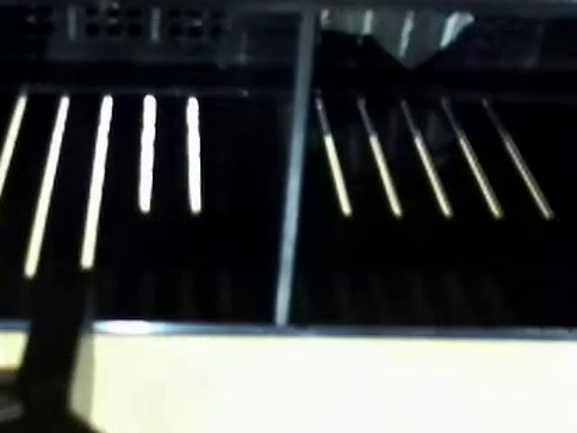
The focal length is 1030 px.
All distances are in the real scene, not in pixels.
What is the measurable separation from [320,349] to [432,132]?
3.88 inches

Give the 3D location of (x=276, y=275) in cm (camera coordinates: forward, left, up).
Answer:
(17.4, 0.2, -1.0)

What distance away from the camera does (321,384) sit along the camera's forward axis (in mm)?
325

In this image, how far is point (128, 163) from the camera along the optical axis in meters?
0.211

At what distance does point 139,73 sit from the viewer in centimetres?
24.2

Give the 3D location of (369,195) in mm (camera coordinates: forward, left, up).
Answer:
(214, -16, 4)

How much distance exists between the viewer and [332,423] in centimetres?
33.5

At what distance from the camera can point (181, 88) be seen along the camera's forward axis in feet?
0.785

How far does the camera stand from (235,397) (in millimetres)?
325

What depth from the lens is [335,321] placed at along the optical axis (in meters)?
0.176

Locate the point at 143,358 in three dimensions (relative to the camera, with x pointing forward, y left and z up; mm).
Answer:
(312, 45, -43)

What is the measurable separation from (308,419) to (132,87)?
0.140m

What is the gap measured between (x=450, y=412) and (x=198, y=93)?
0.151m

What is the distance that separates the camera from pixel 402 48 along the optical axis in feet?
0.839

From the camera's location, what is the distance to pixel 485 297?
0.187 m
